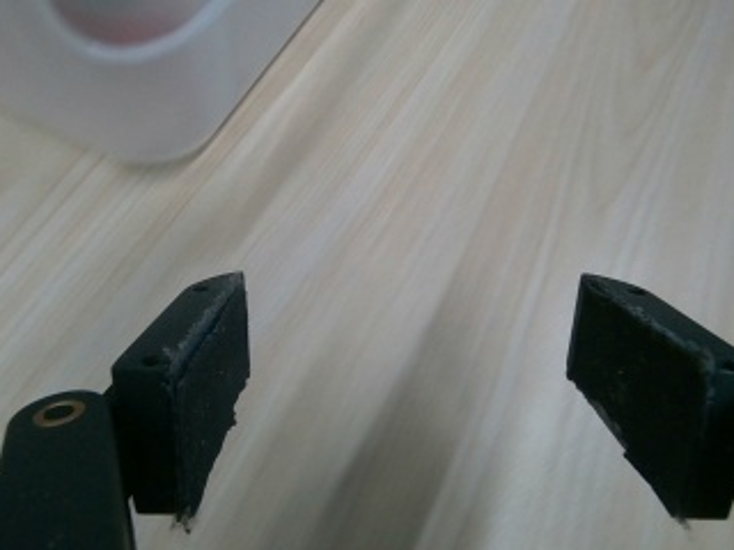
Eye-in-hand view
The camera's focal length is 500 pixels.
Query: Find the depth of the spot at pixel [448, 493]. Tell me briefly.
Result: I'd say 12.6 cm.
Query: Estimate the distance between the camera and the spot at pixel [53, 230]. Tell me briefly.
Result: Close to 14.3 cm.
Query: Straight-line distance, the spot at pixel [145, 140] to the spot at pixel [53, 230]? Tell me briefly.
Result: My estimate is 3.7 cm.
